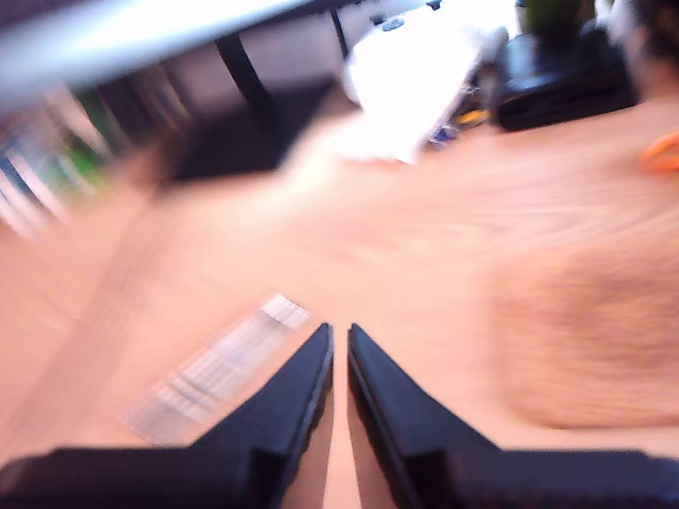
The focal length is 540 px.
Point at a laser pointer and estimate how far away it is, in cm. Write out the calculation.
Location: (226, 368)
Endpoints: (142, 437), (305, 311)
Span in pixels = √((305 - 142)² + (437 - 311)²) = 206 px
Physical span ≈ 11.7 cm
Distance from the camera = focal length × physical span / span in pixels = 540 × 11.7 / 206 = 30.7 cm
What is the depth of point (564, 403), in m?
0.222
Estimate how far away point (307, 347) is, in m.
0.114
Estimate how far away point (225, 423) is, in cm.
8.5
